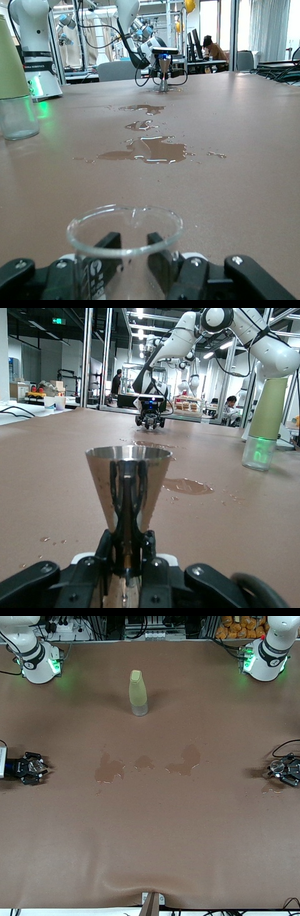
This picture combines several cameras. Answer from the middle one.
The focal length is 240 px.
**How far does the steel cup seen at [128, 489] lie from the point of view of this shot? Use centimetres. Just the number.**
11.0

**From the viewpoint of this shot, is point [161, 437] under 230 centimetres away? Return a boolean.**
True

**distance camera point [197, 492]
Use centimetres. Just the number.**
43.1

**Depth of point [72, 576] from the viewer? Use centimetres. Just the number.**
10.4

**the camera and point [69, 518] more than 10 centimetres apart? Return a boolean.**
True

